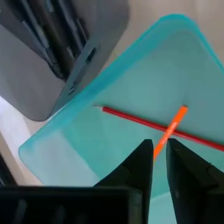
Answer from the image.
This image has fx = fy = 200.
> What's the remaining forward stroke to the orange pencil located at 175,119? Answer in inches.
Estimated 5.1 in.
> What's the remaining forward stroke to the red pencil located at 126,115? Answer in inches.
Estimated 5.8 in.
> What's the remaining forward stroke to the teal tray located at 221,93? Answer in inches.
Estimated 4.5 in.
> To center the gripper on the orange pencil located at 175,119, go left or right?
Hmm, right.
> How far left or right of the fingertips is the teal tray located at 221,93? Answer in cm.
It's 7.5 cm to the right.
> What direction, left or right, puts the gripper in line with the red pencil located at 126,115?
Confirmed: left.
